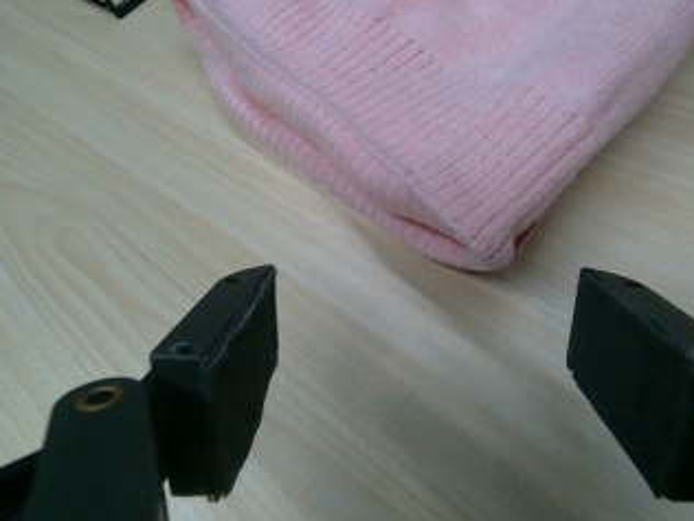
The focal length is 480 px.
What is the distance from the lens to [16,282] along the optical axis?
18.3 centimetres

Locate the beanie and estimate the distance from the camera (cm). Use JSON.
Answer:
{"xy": [429, 106], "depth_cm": 14.0}

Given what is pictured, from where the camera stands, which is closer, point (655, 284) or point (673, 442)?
point (673, 442)

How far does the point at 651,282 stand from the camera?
122 mm

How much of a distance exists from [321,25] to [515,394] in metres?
0.140

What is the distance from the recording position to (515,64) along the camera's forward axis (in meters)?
0.138

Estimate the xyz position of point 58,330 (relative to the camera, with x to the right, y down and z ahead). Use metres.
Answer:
(-0.097, 0.024, 0.166)

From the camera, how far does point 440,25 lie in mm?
161

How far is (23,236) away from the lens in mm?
194

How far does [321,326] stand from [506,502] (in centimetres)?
6.7

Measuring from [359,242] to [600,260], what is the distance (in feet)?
0.233

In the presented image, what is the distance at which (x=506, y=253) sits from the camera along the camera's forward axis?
0.394 ft

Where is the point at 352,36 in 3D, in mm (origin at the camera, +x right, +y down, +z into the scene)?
(2, -78, 166)

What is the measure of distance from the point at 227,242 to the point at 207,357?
0.103 m

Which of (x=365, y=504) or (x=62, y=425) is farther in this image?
(x=365, y=504)

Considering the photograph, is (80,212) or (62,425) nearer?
(62,425)

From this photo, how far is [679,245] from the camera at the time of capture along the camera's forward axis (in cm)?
12.4

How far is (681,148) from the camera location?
0.138m
